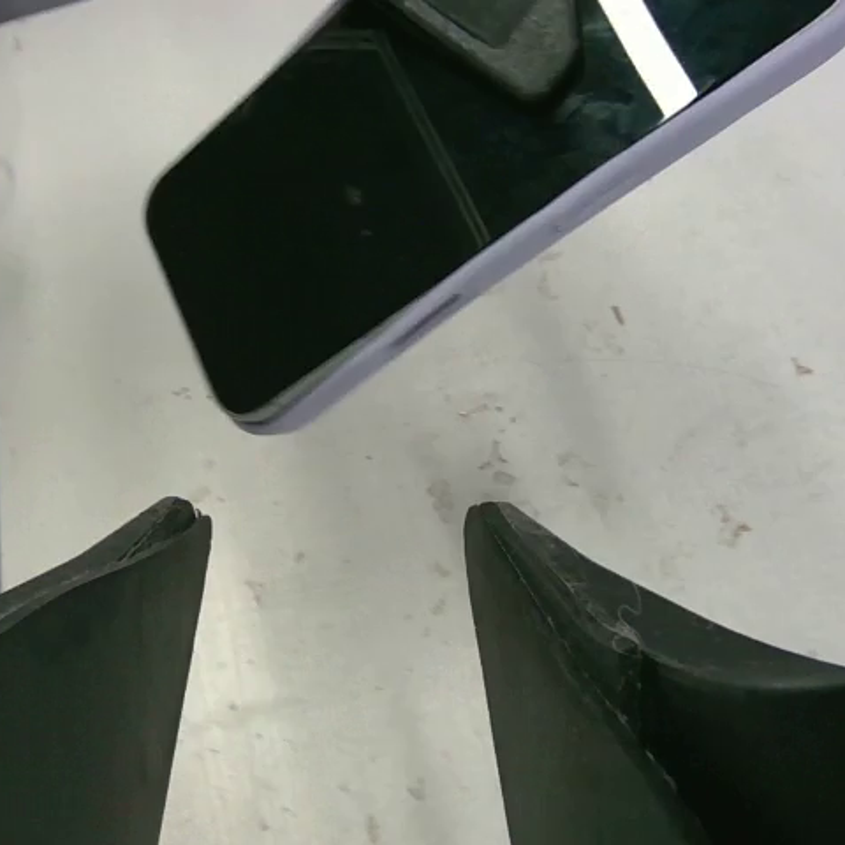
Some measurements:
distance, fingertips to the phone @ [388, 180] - 68 mm
